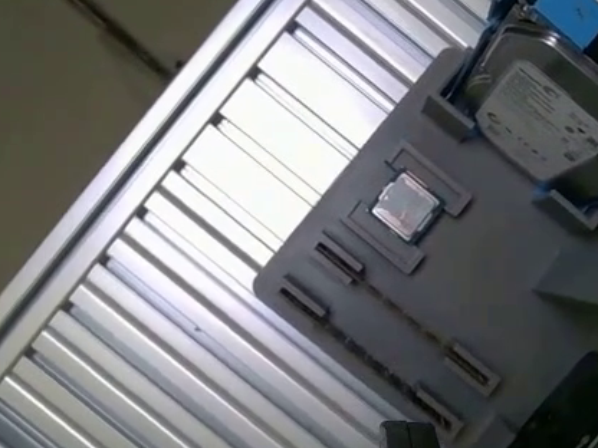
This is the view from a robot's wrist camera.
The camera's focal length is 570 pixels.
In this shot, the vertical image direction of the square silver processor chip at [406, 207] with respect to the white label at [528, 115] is down.
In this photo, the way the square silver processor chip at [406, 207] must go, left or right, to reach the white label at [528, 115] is right.
